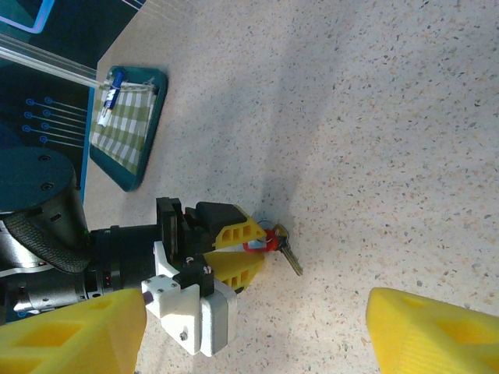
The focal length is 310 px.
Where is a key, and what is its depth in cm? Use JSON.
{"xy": [279, 230], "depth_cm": 29.6}
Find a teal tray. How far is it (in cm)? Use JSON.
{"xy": [127, 181], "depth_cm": 54.6}
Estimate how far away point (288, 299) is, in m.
0.277
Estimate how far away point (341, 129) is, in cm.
26.2
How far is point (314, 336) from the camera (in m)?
0.254
